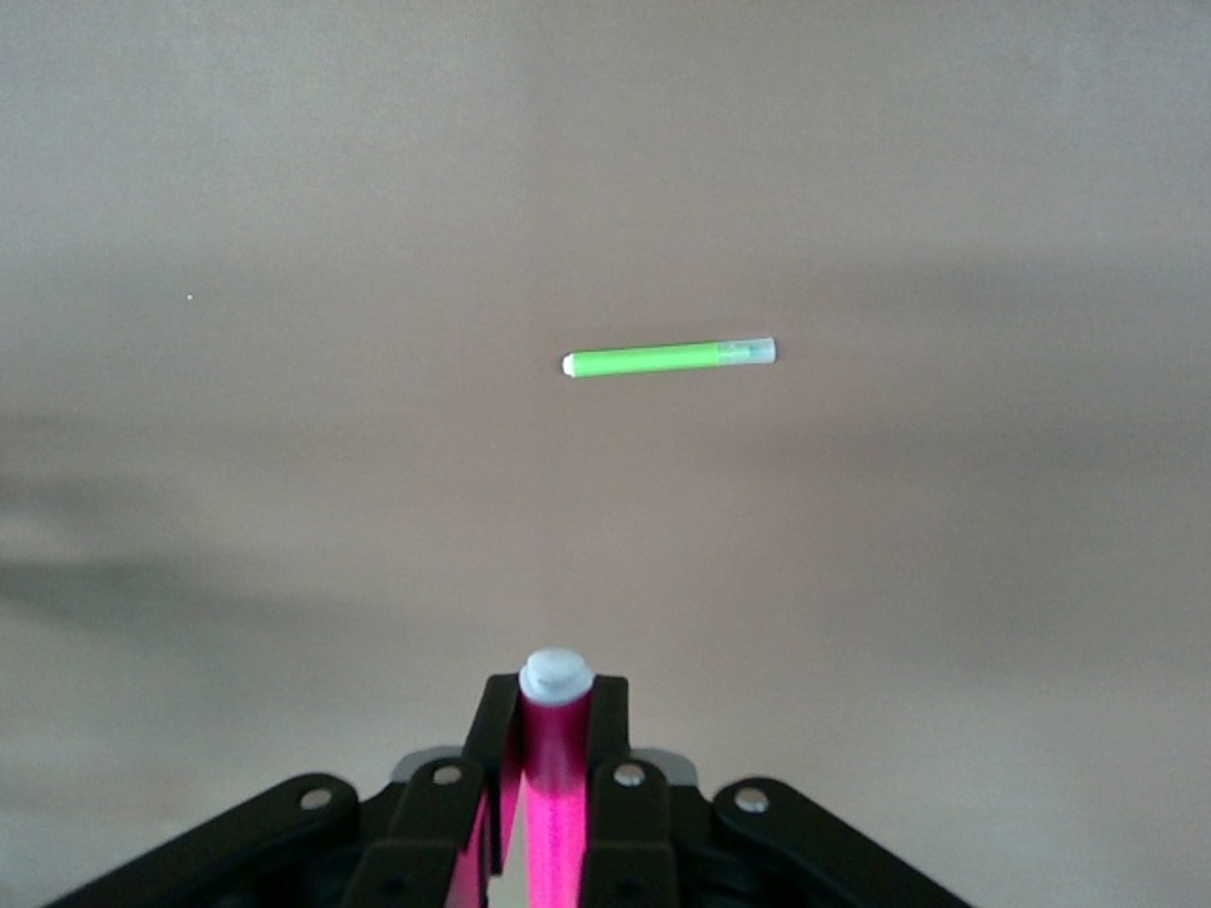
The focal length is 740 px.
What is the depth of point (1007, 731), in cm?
57.3
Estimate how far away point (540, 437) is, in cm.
49.4
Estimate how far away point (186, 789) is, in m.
0.64
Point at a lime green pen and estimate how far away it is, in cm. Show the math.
Pixel: (666, 356)
Edges: (562, 366), (777, 350)
Apparent size = √((777 − 562)² + (366 − 350)²) = 216 px
Physical size ≈ 13.7 cm
Distance from the camera = focal length × physical size ÷ apparent size = 740 × 13.7 ÷ 216 = 46.9 cm
